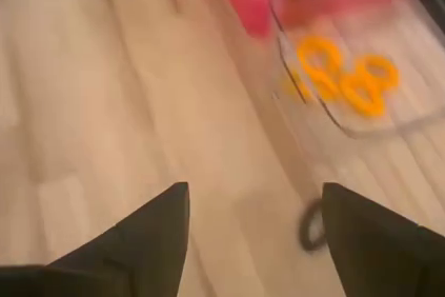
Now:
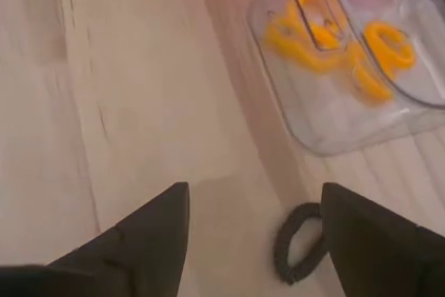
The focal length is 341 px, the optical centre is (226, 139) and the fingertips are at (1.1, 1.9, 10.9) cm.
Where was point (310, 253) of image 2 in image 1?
[324, 232]
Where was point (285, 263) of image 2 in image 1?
[308, 239]
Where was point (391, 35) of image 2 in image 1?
[378, 63]
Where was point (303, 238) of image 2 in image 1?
[319, 223]
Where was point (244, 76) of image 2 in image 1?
[266, 117]
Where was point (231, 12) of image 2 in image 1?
[254, 72]
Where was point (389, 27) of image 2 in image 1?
[377, 58]
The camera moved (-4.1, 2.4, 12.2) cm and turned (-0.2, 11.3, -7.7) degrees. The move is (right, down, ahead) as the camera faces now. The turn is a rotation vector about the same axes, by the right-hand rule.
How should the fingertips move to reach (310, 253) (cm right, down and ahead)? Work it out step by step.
In image 1: (324, 232)
Lens distortion: small
With the camera's turn undone = (324, 232) rotated by (0.2, -11.3, 7.7) degrees = (242, 235)
Parallax in x = 242 − 310 = -68 px
Pixels from centre = 242 − 226 = 16 px
Depth = (focal length × move right − pixels from centre × move ahead) / parallax = (341 × (-4.1) − 16 × 12.2) / (-68) = (-1398.1 − 195.2) / (-68) = -1593.3 / (-68) = 23.4 cm
Right of the camera = (x − centre x) × depth / focal length = (310 − 226) × 23.4 / 341 = 5.8 cm
Down from the camera = (y − centre y) × depth / focal length = (253 − 139) × 23.4 / 341 = 7.8 cm
Offset = (right, down, depth) − fingertips = (5.8, 7.8, 23.4) − (1.1, 1.9, 10.9) = (4.7, 5.9, 12.5) cm
Between the fingers? no
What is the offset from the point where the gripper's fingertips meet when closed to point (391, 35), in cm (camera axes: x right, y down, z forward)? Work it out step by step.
In image 1: (378, 63)
Lens distortion: small
With the camera's turn undone = (378, 63) rotated by (0.2, -11.3, 7.7) degrees = (311, 82)
Parallax in x = 311 − 391 = -80 px
Pixels from centre = 311 − 226 = 85 px
Depth = (focal length × move right − pixels from centre × move ahead) / parallax = (341 × (-4.1) − 85 × 12.2) / (-80) = (-1398.1 − 1037) / (-80) = -2435.1 / (-80) = 30.4 cm
Right of the camera ≈ 14.9 cm
Down from the camera ≈ -9.4 cm
Offset = (right, down, depth) − fingertips = (14.9, -9.4, 30.4) − (1.1, 1.9, 10.9) = (13.8, -11.3, 19.5) cm
Between the fingers? no
